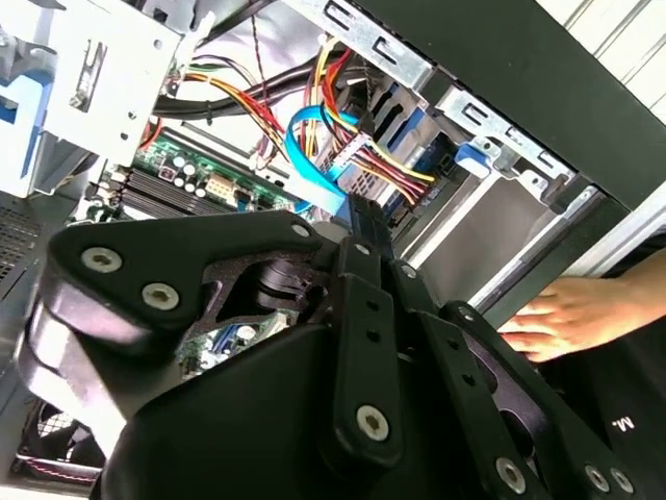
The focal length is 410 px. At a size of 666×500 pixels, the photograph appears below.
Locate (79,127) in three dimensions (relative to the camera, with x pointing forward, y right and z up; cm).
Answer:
(16.3, -10.1, 4.8)

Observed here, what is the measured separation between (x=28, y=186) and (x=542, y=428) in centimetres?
20.8

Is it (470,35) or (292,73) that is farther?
(292,73)

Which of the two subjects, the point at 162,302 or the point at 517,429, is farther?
the point at 517,429

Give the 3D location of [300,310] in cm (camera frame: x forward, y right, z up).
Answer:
(11.4, -0.9, -1.7)

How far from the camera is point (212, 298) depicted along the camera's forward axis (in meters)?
0.096

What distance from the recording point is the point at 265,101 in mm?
262

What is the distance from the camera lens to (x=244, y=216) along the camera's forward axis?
106mm

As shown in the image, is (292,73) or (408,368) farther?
(292,73)

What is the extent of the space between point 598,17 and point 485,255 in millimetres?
218

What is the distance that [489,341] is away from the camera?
113 mm

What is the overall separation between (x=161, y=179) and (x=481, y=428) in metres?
0.312

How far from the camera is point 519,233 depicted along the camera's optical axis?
0.249 metres

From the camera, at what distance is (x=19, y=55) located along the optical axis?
146 mm

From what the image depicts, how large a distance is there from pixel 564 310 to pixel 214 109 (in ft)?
1.344

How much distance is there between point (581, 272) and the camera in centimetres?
47.2

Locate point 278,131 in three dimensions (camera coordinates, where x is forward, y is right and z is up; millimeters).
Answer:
(260, -34, 73)

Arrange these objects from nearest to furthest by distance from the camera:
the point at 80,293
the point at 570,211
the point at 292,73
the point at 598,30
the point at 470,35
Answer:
the point at 80,293 → the point at 470,35 → the point at 570,211 → the point at 292,73 → the point at 598,30

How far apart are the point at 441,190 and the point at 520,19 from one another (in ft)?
0.270

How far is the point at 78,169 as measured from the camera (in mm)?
308

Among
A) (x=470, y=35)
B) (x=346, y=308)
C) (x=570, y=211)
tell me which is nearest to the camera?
(x=346, y=308)

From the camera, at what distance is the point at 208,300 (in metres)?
0.096

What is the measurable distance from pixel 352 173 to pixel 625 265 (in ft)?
1.349
